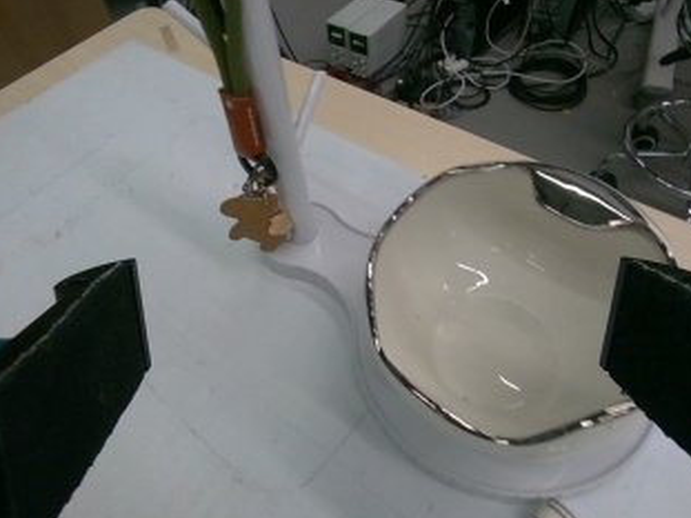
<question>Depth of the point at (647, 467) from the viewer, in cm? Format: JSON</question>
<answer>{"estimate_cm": 24.9}</answer>
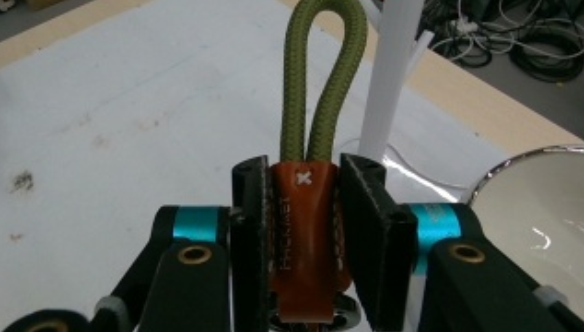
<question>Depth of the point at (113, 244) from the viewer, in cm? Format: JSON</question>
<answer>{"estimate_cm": 30.1}</answer>
